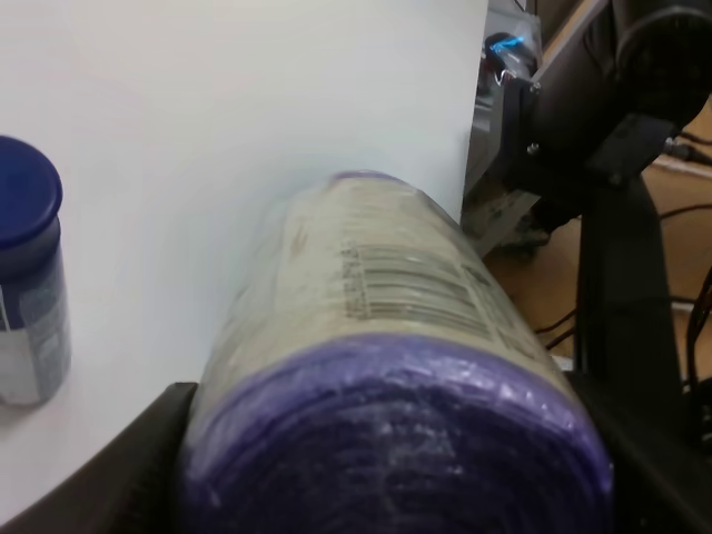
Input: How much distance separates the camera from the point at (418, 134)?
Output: About 0.541 metres.
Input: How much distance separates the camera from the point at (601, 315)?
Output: About 0.457 metres.
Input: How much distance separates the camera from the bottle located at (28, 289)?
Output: About 0.248 metres.
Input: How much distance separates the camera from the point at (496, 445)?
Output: About 0.076 metres.
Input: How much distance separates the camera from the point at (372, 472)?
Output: About 0.075 metres.
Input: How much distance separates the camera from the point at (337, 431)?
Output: About 0.074 metres.
